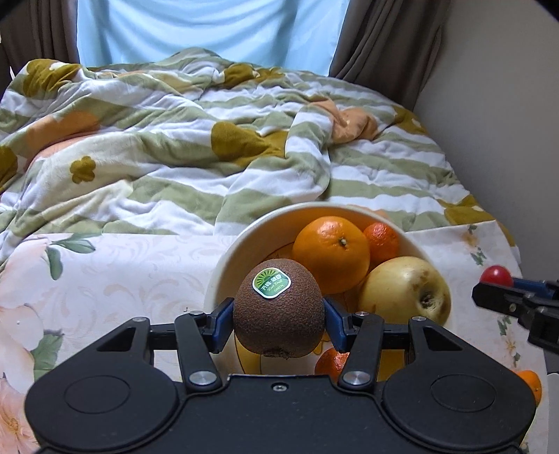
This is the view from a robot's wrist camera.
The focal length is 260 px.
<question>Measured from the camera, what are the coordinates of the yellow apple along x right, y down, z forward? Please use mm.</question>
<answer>(79, 32, 149)</answer>
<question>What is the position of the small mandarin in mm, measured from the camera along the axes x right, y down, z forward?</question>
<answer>(81, -1, 196)</answer>
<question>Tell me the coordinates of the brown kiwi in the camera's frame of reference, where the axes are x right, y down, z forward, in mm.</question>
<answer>(0, 30, 117)</answer>
